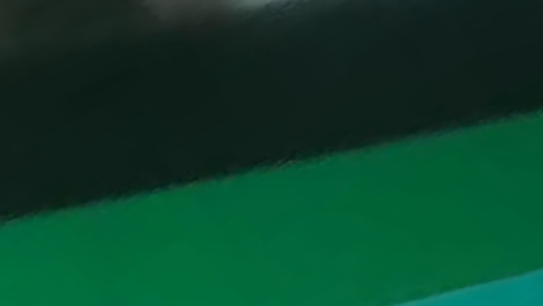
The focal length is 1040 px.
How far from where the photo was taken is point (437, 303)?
0.59 metres

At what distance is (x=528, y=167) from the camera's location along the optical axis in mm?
769

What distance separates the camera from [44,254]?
2.199 feet

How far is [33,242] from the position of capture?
670 mm

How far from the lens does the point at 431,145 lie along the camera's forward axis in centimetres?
79.2

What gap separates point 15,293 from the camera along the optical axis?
65.9 centimetres

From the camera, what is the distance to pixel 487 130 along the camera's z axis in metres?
0.77

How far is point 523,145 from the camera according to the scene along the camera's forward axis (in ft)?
2.49

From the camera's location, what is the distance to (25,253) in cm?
66.6
